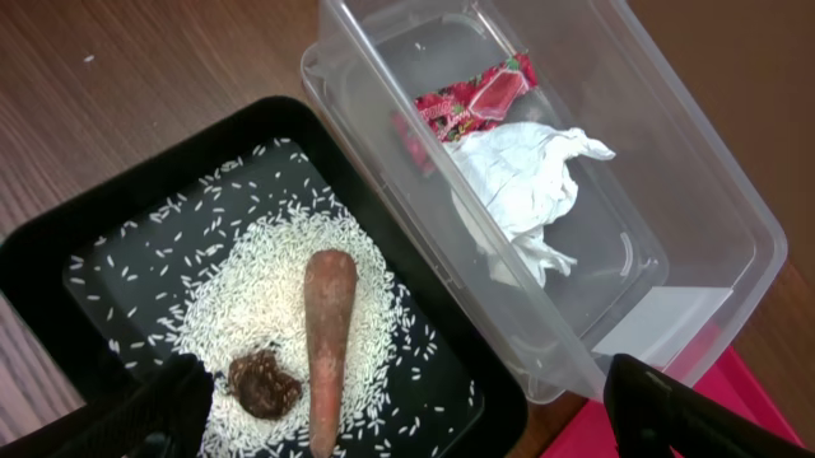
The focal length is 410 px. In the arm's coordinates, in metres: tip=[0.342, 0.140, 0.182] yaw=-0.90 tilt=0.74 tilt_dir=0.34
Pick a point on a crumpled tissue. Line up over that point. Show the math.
Crumpled tissue: pixel (522, 191)
Spot straight below the gripper: (327, 347)
Error right in the picture: about 0.139 m
Error up in the picture: about 0.114 m
Picture right, in the arm's axes = (cos(yaw), sin(yaw)) = (cos(-0.90), sin(-0.90)) = (0.622, -0.783)
Picture up, in the arm's axes = (-sin(yaw), cos(yaw)) = (0.783, 0.622)
Move = error right * picture right + error up * picture up = 0.139 * (0.622, -0.783) + 0.114 * (0.783, 0.622) = (0.176, -0.038) m
Goal = tip + move = (0.342, 0.140) + (0.176, -0.038) = (0.518, 0.102) m
Length of the move = sqrt(0.176^2 + (-0.038)^2) = 0.180 m
Lined up before moving (within 0.02 m)? 0.180 >= 0.02, so no
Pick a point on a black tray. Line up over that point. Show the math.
Black tray: pixel (38, 248)
Spot straight below the gripper: (327, 347)
Error right in the picture: about -0.160 m
Error up in the picture: about 0.051 m
Picture right, in the arm's axes = (cos(yaw), sin(yaw)) = (cos(-0.90), sin(-0.90)) = (0.622, -0.783)
Picture up, in the arm's axes = (-sin(yaw), cos(yaw)) = (0.783, 0.622)
Move = error right * picture right + error up * picture up = -0.160 * (0.622, -0.783) + 0.051 * (0.783, 0.622) = (-0.060, 0.157) m
Goal = tip + move = (0.342, 0.140) + (-0.060, 0.157) = (0.282, 0.297) m
Length of the move = sqrt((-0.060)^2 + 0.157^2) = 0.168 m
Lined up before moving (within 0.02 m)? 0.168 >= 0.02, so no
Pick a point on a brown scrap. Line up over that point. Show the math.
Brown scrap: pixel (264, 386)
Spot straight below the gripper: (327, 347)
Error right in the picture: about -0.034 m
Error up in the picture: about -0.024 m
Picture right, in the arm's axes = (cos(yaw), sin(yaw)) = (cos(-0.90), sin(-0.90)) = (0.622, -0.783)
Picture up, in the arm's axes = (-sin(yaw), cos(yaw)) = (0.783, 0.622)
Move = error right * picture right + error up * picture up = -0.034 * (0.622, -0.783) + (-0.024) * (0.783, 0.622) = (-0.040, 0.012) m
Goal = tip + move = (0.342, 0.140) + (-0.040, 0.012) = (0.302, 0.152) m
Length of the move = sqrt((-0.040)^2 + 0.012^2) = 0.042 m
Lined up before moving (within 0.02 m)? 0.042 >= 0.02, so no
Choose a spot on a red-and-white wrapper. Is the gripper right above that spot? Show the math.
Red-and-white wrapper: pixel (478, 94)
Spot straight below the gripper: (327, 347)
Error right in the picture: about 0.109 m
Error up in the picture: about 0.195 m
Picture right, in the arm's axes = (cos(yaw), sin(yaw)) = (cos(-0.90), sin(-0.90)) = (0.622, -0.783)
Picture up, in the arm's axes = (-sin(yaw), cos(yaw)) = (0.783, 0.622)
Move = error right * picture right + error up * picture up = 0.109 * (0.622, -0.783) + 0.195 * (0.783, 0.622) = (0.220, 0.036) m
Goal = tip + move = (0.342, 0.140) + (0.220, 0.036) = (0.562, 0.176) m
Length of the move = sqrt(0.220^2 + 0.036^2) = 0.223 m
Lined up (within 0.02 m)? 0.223 >= 0.02, so no
